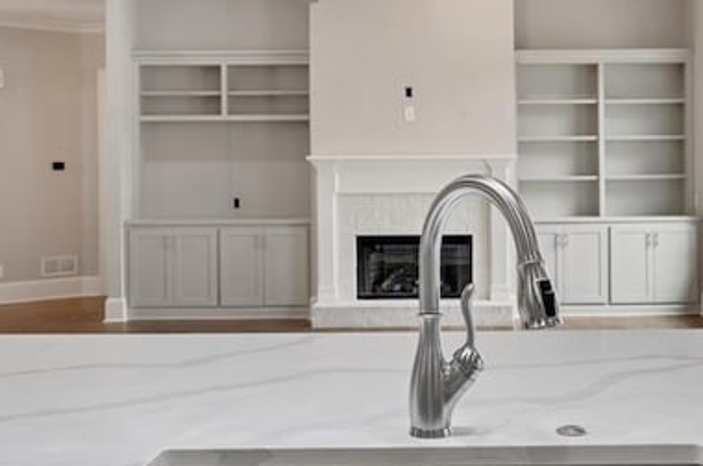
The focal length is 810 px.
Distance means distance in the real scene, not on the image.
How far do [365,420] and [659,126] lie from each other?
6.65 m

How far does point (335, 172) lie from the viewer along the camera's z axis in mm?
6555

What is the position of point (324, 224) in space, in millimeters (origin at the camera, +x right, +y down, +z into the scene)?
(-208, -72, 6584)

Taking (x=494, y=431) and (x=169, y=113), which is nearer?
(x=494, y=431)

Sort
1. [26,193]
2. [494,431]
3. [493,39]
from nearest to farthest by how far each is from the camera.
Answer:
[494,431] → [493,39] → [26,193]

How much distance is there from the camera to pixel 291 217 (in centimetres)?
730

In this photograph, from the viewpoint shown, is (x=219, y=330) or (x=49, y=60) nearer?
(x=219, y=330)

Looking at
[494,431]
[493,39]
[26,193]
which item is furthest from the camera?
[26,193]

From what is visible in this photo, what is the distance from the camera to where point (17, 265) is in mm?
8312

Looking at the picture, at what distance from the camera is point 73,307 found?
25.5ft

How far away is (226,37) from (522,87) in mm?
2681

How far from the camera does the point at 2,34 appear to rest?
8.13m

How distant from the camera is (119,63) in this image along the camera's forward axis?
6.99 meters

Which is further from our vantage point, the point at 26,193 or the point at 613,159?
the point at 26,193

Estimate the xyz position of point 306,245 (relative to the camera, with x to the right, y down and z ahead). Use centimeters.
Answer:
(-37, 10, 697)

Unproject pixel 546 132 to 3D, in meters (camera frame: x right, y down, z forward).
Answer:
(1.74, -0.90, 7.05)

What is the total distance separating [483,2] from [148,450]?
605 centimetres

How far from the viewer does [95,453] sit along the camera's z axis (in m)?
0.90

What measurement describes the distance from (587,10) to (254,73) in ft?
9.97

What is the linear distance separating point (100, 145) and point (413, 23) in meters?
3.72

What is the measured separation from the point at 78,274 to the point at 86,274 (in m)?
0.07

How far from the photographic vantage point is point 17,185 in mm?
8269

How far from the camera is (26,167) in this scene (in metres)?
8.31
